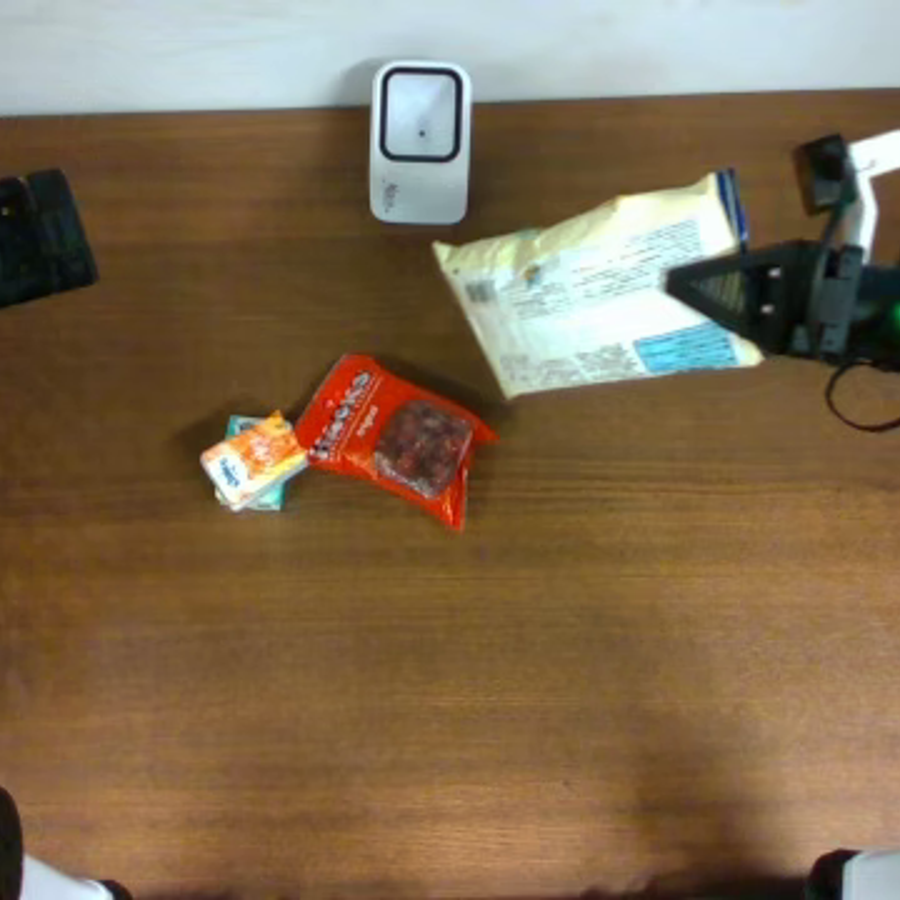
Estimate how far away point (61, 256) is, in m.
0.649
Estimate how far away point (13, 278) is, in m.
0.629
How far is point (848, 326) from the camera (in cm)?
63.8
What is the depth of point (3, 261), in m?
0.626
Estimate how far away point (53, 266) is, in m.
0.639
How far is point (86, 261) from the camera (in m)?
0.652
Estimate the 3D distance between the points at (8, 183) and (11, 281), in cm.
5.2
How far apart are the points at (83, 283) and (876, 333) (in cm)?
45.7
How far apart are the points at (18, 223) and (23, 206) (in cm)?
1.0
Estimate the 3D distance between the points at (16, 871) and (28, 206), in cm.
34.3
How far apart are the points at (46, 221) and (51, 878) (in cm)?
36.0
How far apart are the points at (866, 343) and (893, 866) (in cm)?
29.5
